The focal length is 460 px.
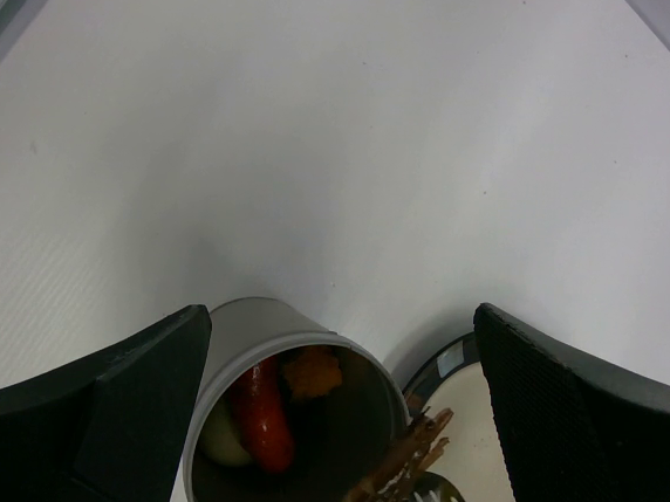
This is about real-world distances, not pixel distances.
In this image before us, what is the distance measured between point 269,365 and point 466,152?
10.18 inches

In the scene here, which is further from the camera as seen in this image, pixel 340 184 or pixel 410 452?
pixel 340 184

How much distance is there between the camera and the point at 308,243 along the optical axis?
355mm

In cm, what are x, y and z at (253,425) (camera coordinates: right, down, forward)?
(-4.5, 9.6, 24.9)

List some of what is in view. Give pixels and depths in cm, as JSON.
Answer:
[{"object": "red sausage", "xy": [261, 414], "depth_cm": 24.9}]

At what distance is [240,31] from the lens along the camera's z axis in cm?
33.5

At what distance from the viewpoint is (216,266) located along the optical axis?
33.3 cm

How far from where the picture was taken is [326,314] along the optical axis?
1.186 ft

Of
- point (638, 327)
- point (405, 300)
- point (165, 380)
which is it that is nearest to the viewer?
point (165, 380)

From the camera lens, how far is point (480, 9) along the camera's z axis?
0.40 meters

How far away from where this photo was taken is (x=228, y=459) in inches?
10.36

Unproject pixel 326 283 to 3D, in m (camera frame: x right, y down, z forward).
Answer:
(-0.007, 0.026, 0.361)

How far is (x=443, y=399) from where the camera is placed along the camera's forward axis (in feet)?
1.26

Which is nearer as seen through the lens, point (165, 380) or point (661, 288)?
point (165, 380)

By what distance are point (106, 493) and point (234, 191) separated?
0.878 feet

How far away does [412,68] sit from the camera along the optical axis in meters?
0.38

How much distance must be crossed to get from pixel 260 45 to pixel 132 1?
3.52 inches

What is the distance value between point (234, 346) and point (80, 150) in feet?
0.62
